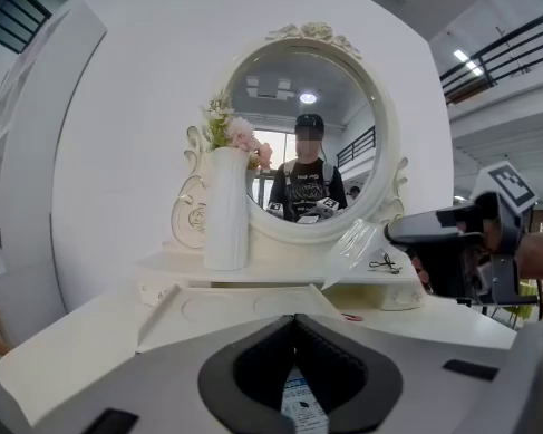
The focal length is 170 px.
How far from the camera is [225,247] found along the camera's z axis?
313 millimetres

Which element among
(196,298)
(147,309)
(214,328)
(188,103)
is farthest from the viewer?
(188,103)

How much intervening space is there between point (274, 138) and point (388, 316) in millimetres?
539

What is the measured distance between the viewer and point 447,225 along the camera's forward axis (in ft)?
0.36

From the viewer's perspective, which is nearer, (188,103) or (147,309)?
(147,309)

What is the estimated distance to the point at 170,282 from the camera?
0.29 m

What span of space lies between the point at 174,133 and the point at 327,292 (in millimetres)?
573

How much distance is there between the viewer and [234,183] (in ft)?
1.06

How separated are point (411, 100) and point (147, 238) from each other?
0.96m

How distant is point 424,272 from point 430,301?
1.275ft

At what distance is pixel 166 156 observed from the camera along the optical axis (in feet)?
1.33

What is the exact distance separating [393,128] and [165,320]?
0.66m

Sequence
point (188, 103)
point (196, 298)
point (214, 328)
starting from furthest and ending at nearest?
point (188, 103), point (196, 298), point (214, 328)

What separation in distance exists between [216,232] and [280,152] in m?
0.29

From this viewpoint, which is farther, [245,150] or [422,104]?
[422,104]

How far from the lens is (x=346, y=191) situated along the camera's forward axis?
17.71 inches

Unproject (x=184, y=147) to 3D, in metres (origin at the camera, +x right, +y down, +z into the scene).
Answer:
(-0.221, -0.177, 0.400)

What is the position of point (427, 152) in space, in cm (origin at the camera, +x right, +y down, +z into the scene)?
(53.8, -24.9, 43.6)

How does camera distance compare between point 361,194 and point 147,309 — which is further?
point 361,194

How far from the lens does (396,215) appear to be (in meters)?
0.41

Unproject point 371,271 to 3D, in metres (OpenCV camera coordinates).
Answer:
(0.237, 0.127, 0.342)

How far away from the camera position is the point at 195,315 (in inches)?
7.48

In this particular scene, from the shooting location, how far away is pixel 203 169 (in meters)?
0.40
